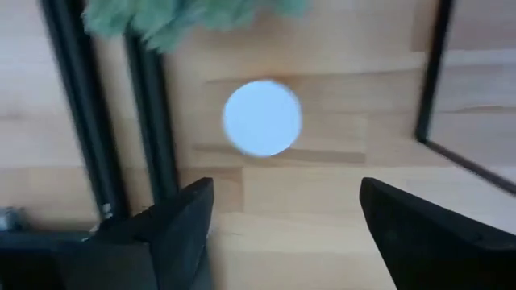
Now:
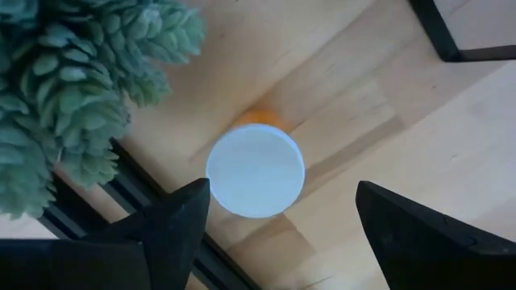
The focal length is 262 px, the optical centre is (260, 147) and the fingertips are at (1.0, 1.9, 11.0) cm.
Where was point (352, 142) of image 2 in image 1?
[326, 151]
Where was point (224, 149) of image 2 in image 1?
[252, 92]
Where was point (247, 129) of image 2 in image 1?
[278, 90]
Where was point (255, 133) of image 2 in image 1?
[281, 96]
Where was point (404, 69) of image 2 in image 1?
[388, 126]
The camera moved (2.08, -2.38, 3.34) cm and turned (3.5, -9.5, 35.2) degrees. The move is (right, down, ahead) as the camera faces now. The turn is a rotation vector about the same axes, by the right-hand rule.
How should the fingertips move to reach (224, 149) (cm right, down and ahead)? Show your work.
Match in image 1: (252, 92)
Lens distortion: small
Without the rotation = (252, 92) rotated by (-3.5, 9.5, -35.2) degrees = (268, 109)
Shift in x = 268 − 224 = 44 px
Pixels from centre = 268 − 260 = 8 px
Depth = (focal length × move right − pixels from centre × move ahead) ÷ shift = (262 × 2.08 − 8 × 3.34) ÷ 44 = (544.96 − 26.72) ÷ 44 = 518.24 ÷ 44 = 11.8 cm
Right of the camera = (x − centre x) × depth ÷ focal length = (224 − 260) × 11.8 ÷ 262 = -1.6 cm
Down from the camera = (y − centre y) × depth ÷ focal length = (149 − 147) × 11.8 ÷ 262 = 0.1 cm
From the fingertips = (right, down, depth) − fingertips = (-1.6, 0.1, 11.8) − (1.0, 1.9, 11.0) = (-2.6, -1.8, 0.8) cm
Between the fingers? maybe
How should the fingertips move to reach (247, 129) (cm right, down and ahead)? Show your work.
Match in image 1: (278, 90)
Lens distortion: small
Without the rotation = (278, 90) rotated by (-3.5, 9.5, -35.2) degrees = (287, 92)
Shift in x = 287 − 247 = 40 px
Pixels from centre = 287 − 260 = 27 px
Depth = (focal length × move right − pixels from centre × move ahead) ÷ shift = (262 × 2.08 − 27 × 3.34) ÷ 40 = (544.96 − 90.18) ÷ 40 = 454.78 ÷ 40 = 11.4 cm
Right of the camera = (x − centre x) × depth ÷ focal length = (247 − 260) × 11.4 ÷ 262 = -0.6 cm
Down from the camera = (y − centre y) × depth ÷ focal length = (129 − 147) × 11.4 ÷ 262 = -0.8 cm
From the fingertips = (right, down, depth) − fingertips = (-0.6, -0.8, 11.4) − (1.0, 1.9, 11.0) = (-1.6, -2.7, 0.4) cm
Between the fingers? no
